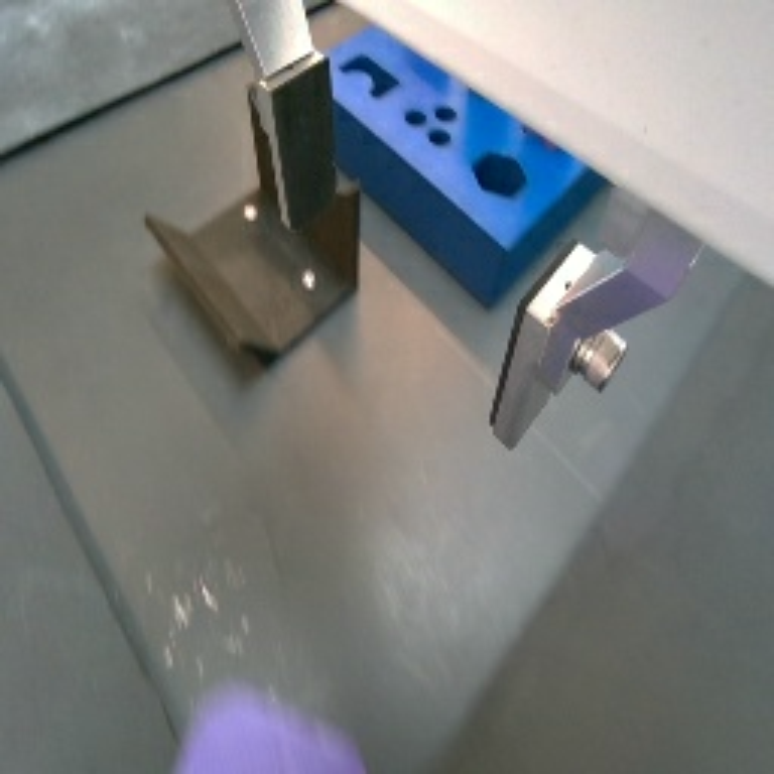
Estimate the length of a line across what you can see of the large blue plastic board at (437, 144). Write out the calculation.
Physical size ≈ 23.0 cm
Endpoints: (334, 49), (545, 244)
Size in the image = √((545 - 334)² + (244 - 49)²) = 287 px
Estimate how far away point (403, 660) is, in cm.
25.6
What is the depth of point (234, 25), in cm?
50.3
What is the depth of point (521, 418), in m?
0.125
